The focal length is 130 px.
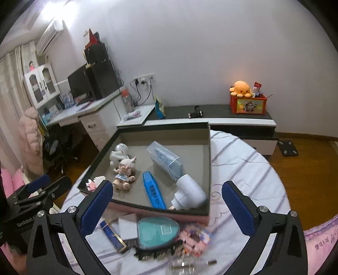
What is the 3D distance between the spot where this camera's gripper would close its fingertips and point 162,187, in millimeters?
147

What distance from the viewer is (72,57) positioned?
1165 millimetres

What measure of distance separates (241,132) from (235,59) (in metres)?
0.68

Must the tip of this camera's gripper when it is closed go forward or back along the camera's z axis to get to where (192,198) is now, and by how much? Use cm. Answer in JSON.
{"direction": "forward", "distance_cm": 6.0}

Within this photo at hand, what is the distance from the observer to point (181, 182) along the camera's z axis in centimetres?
20.6

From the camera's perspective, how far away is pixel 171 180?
10.82 inches

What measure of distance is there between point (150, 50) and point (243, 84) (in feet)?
2.95

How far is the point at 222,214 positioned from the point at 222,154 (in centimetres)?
15.1

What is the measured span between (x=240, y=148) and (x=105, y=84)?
4.221ft

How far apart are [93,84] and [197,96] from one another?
1046 millimetres

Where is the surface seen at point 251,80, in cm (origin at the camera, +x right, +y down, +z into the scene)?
(81.2, -61.6, 93.9)

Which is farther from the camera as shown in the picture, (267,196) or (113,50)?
(113,50)

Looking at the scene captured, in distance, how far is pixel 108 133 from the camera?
1.15 m

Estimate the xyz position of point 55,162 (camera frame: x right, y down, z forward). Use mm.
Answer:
(-1823, 283, 1538)

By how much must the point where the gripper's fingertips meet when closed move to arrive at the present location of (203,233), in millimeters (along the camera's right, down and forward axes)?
(56, 99, 32)

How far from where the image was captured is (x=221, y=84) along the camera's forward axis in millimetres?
1068

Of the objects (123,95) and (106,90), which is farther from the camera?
(123,95)

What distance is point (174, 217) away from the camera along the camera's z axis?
7.12 inches

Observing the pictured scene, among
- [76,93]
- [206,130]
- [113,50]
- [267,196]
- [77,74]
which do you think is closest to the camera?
[267,196]

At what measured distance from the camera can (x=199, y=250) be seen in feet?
0.47

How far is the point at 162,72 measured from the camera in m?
1.15

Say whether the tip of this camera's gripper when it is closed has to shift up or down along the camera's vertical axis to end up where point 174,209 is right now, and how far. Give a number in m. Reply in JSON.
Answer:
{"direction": "down", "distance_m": 0.073}

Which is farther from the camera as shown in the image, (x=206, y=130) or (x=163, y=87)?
(x=163, y=87)

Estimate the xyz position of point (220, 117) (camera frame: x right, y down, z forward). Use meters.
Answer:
(0.447, -0.231, 1.010)

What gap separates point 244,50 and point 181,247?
1.36 meters

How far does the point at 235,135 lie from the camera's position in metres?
0.96

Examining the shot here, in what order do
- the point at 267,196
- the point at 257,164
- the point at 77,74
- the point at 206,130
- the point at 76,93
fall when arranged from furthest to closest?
1. the point at 76,93
2. the point at 77,74
3. the point at 206,130
4. the point at 257,164
5. the point at 267,196
